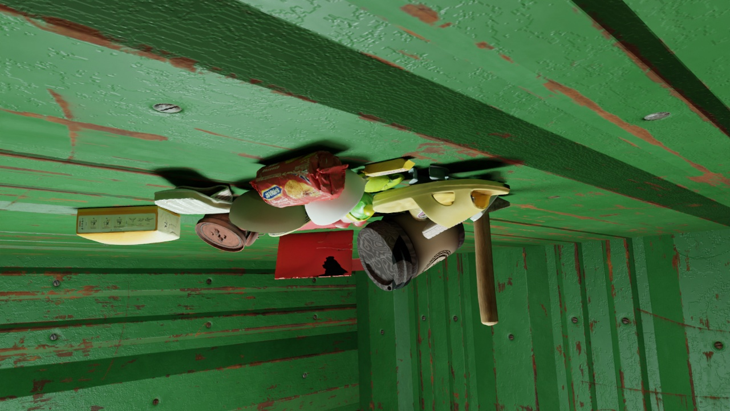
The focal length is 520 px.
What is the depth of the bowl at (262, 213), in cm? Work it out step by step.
Edges: (233, 201), (305, 223)
Actual size ≈ 15.0 cm
Apparent size = √((305 − 233)² + (223 − 201)²) = 75 px
Depth = focal length × actual size / apparent size = 520 × 15.0 / 75 = 104.0 cm
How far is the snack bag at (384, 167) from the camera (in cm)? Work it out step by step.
Edges: (361, 172), (414, 162)
Actual size ≈ 9.2 cm
Apparent size = √((414 − 361)² + (172 − 162)²) = 54 px
Depth = focal length × actual size / apparent size = 520 × 9.2 / 54 = 88.6 cm
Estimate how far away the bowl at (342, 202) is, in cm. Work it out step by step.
Edges: (312, 222), (364, 178)
Actual size ≈ 11.7 cm
Apparent size = √((364 − 312)² + (222 − 178)²) = 68 px
Depth = focal length × actual size / apparent size = 520 × 11.7 / 68 = 89.5 cm
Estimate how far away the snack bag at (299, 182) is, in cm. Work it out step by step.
Edges: (255, 190), (347, 164)
Actual size ≈ 15.4 cm
Apparent size = √((347 − 255)² + (190 − 164)²) = 96 px
Depth = focal length × actual size / apparent size = 520 × 15.4 / 96 = 83.4 cm
